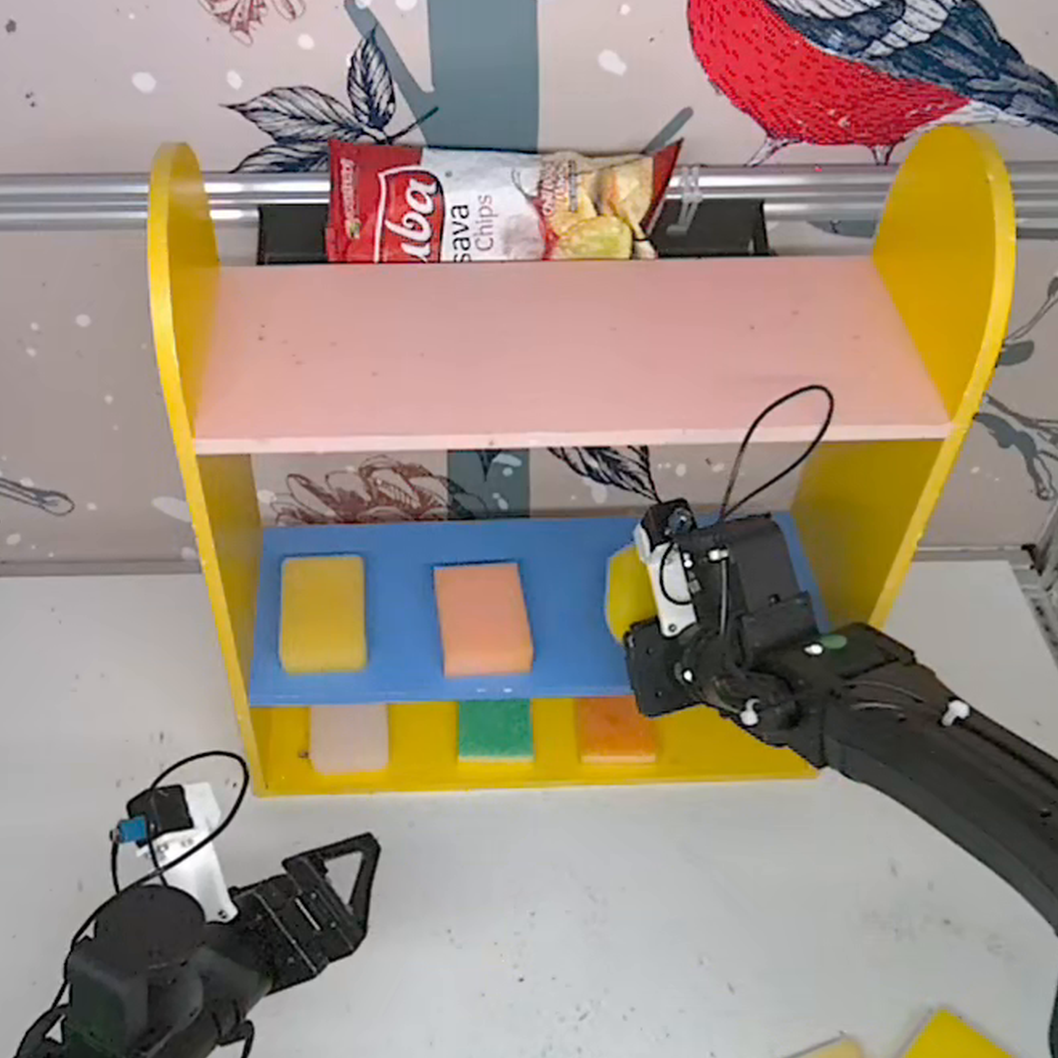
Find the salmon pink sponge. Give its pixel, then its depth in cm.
(484, 614), 96.7 cm
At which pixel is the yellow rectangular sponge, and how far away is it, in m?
(323, 612), 0.976 m
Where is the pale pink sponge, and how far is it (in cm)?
(347, 737), 104.8 cm
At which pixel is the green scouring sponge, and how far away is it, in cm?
(492, 729), 106.7 cm
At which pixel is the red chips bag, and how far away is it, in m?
(386, 203), 0.877 m
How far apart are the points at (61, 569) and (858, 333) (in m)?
0.840
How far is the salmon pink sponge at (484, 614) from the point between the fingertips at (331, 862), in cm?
27.1
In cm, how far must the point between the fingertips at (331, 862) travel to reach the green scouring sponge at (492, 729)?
30.9
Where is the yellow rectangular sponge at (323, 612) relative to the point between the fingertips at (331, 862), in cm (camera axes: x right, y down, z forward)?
-2.4, -17.8, 18.3
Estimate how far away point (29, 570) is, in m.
1.260
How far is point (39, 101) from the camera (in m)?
0.914
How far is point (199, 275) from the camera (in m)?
0.853
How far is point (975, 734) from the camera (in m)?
0.594
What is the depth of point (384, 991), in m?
0.927
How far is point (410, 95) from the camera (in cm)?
91.7
